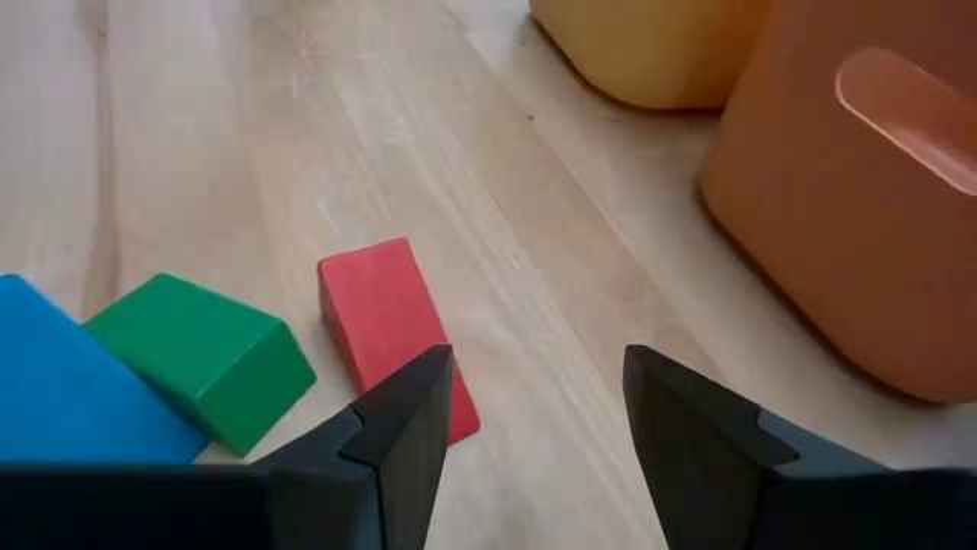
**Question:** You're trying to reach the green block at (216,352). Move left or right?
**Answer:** left

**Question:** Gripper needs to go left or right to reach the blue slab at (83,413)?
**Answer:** left

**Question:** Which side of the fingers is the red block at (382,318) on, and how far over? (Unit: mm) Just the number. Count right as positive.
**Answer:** -44

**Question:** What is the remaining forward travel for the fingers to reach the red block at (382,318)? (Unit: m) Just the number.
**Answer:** 0.039

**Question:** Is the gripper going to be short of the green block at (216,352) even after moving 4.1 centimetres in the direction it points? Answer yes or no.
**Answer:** no

